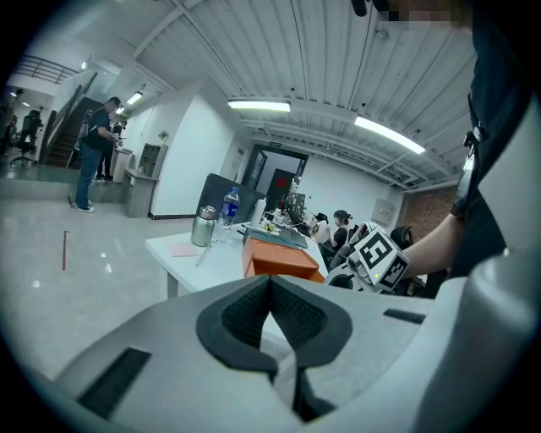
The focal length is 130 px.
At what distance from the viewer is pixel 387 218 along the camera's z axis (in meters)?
2.956

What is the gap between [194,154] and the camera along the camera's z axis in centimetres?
228.2

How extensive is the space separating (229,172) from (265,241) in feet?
12.143

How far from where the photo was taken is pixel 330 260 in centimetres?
158.7

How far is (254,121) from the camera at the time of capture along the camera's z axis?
2.950m

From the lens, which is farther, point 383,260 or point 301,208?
point 301,208

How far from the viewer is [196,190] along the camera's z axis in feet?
8.843

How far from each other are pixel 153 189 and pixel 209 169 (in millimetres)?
1364

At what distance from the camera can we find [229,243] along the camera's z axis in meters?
0.524

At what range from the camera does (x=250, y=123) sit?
3.127 metres

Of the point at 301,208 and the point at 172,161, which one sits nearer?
the point at 301,208

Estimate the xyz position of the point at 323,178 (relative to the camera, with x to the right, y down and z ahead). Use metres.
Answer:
(1.610, -1.065, 3.605)

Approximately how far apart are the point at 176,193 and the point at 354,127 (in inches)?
151.34

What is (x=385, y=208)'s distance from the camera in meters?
2.980

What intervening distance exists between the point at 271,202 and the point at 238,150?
1955 mm

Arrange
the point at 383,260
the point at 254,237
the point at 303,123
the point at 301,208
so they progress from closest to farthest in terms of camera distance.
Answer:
the point at 383,260 < the point at 254,237 < the point at 301,208 < the point at 303,123

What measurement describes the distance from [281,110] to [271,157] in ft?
7.944

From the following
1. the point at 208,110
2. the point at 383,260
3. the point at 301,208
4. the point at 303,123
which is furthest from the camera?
the point at 303,123

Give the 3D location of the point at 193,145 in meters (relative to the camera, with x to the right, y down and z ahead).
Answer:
(-1.532, -1.368, 2.151)

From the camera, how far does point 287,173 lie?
3.938 meters

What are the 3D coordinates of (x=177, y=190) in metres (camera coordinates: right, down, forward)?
(-1.830, -0.468, 2.205)

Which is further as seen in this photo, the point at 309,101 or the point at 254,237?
the point at 309,101

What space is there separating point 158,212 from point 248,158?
3.350 metres
